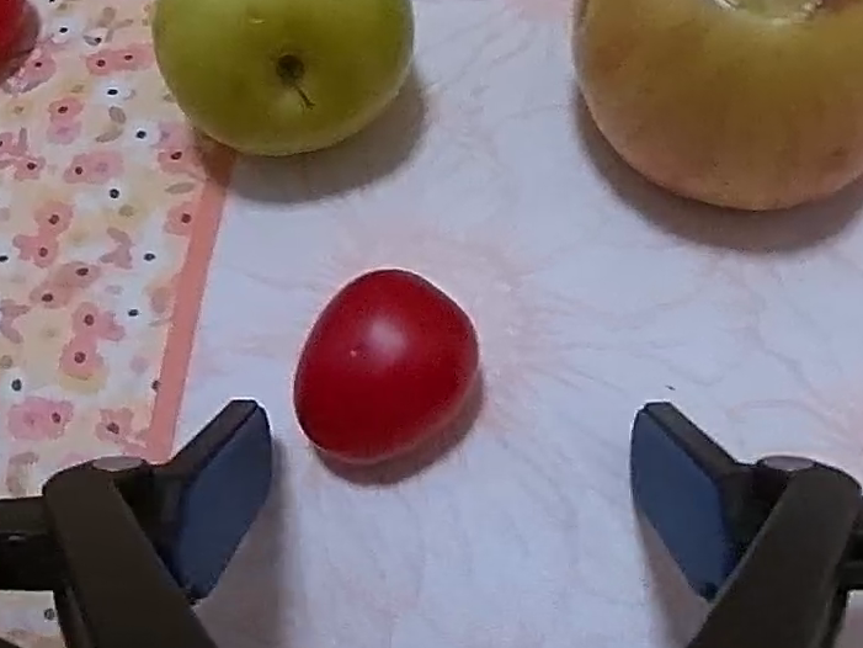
1. Centered and lined up on top of the red tomato @ (387, 362), would the big yellow pear-like fruit @ (744, 33) extend past both ends of it?
[1] no
[2] yes
[2]
2. If I crop a thin strip at a time from the left side, which of the big yellow pear-like fruit @ (744, 33) or the red tomato @ (387, 362) stays in the picture longer?
[1] the big yellow pear-like fruit
[2] the red tomato
[1]
3. If a camera's view just spans the red tomato @ (387, 362), would the big yellow pear-like fruit @ (744, 33) at that same distance fit inside it too?
[1] no
[2] yes
[1]
4. Is the pixel column number of the big yellow pear-like fruit @ (744, 33) lower than that of the image's centre column?
[1] no
[2] yes
[1]
